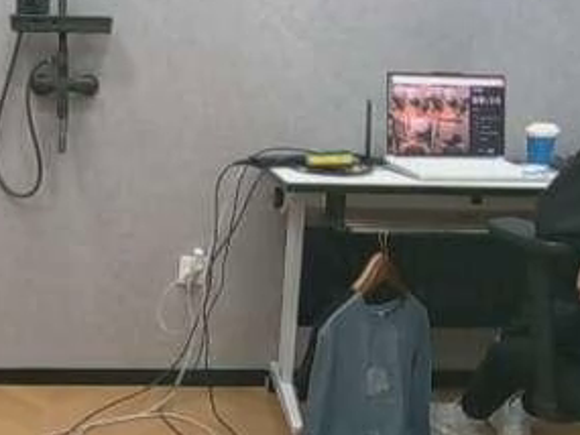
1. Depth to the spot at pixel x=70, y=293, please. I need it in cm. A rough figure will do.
238
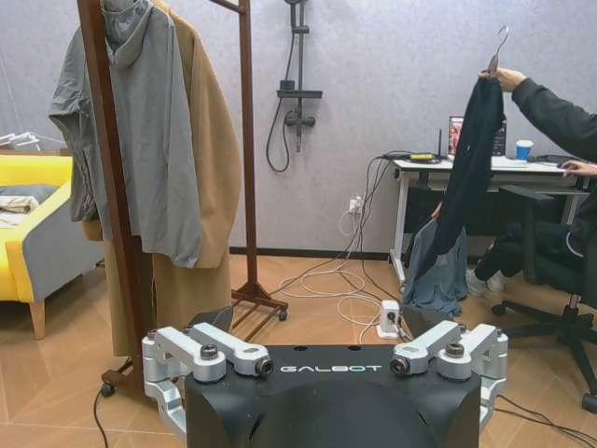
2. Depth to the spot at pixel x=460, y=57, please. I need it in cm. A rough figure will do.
217
